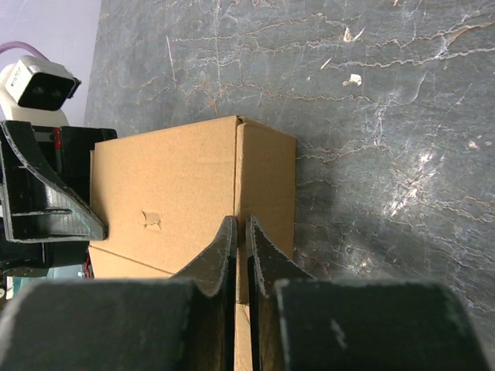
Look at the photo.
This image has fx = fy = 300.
Q: If someone slid the small white scrap at (354, 79) farther out on the gripper's same side, would it move left or right as seen by the camera?
A: Right.
Q: If this photo were printed as a transparency, would the small white scrap at (354, 79) appear on the right or left when viewed face-down?
A: Left.
